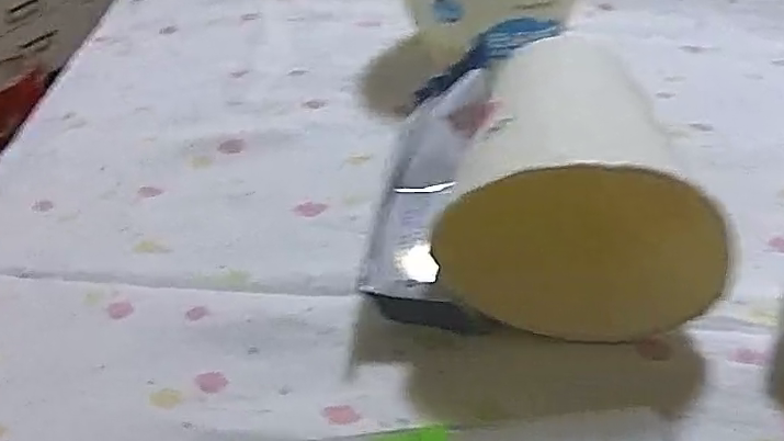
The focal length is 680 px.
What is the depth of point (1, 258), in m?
0.220
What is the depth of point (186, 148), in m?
0.260
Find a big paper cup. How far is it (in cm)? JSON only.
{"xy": [575, 229], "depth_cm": 16.5}
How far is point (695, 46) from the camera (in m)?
0.319
